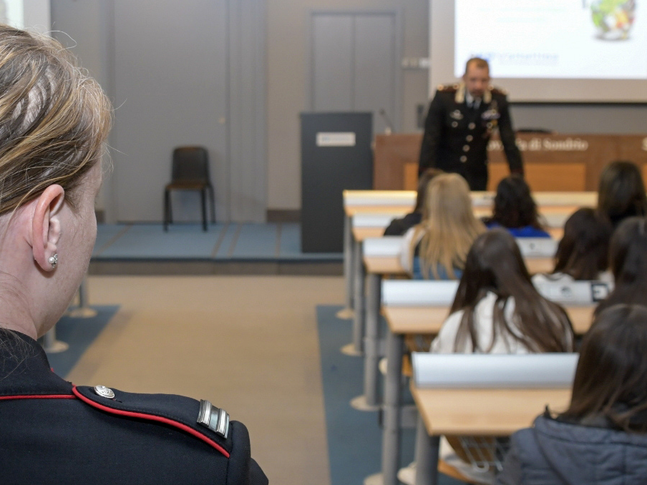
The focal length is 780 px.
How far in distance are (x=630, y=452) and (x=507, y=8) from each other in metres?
6.91

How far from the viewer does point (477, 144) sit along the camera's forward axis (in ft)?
15.8

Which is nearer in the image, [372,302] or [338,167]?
[372,302]

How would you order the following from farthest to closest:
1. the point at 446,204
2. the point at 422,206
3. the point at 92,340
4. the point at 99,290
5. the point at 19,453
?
the point at 99,290
the point at 92,340
the point at 422,206
the point at 446,204
the point at 19,453

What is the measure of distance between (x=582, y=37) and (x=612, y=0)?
472mm

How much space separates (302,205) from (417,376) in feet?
14.9

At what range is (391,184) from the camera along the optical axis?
21.1ft

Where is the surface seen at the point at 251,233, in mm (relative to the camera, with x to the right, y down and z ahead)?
(-696, -89, 7434)

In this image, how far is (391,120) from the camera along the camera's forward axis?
7910 mm

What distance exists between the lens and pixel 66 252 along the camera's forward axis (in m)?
0.60

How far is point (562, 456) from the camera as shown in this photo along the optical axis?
1.54 m

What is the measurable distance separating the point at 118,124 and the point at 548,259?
18.2 feet

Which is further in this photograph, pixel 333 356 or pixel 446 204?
pixel 333 356

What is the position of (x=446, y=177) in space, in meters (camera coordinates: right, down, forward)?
(0.48, -0.26, 3.11)

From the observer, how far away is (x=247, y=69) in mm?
7854

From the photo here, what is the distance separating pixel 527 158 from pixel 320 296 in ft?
7.82

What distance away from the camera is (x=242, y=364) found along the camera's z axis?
4.14m

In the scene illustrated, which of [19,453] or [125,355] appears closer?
[19,453]

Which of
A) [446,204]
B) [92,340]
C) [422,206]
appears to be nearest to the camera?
[446,204]

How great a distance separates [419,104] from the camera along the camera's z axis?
7.85m

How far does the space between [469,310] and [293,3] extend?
6042 millimetres

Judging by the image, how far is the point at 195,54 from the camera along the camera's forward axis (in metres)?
7.80

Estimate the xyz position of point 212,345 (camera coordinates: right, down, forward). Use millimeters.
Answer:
(-639, 587, 4443)
